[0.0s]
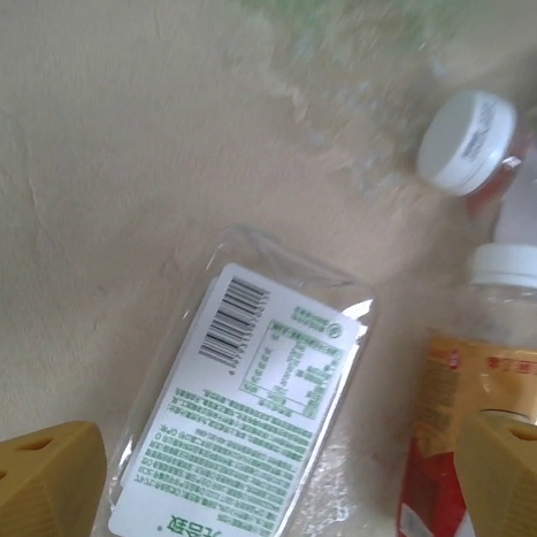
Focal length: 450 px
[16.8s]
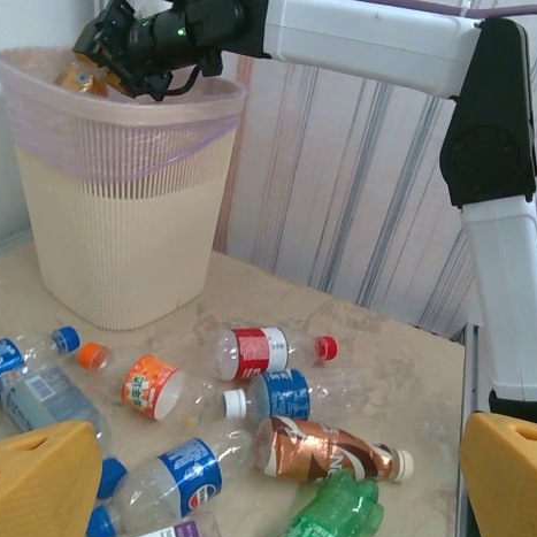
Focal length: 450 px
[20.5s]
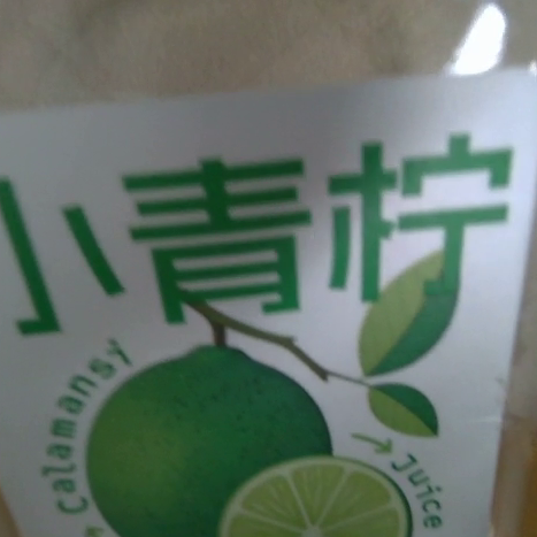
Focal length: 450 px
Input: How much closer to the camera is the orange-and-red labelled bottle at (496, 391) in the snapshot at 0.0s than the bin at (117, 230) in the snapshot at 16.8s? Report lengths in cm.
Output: 34.7 centimeters
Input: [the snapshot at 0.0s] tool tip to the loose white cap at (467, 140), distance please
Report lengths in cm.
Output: 13.3 centimeters
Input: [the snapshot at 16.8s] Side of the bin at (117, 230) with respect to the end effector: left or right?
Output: left
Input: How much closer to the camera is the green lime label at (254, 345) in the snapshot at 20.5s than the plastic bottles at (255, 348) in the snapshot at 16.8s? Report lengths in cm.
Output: 48.1 centimeters
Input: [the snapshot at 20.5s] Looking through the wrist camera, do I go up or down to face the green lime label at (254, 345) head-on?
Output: up
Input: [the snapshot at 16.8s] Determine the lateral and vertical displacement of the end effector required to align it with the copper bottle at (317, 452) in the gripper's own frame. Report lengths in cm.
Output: 4.1 centimeters right, 27.1 centimeters down
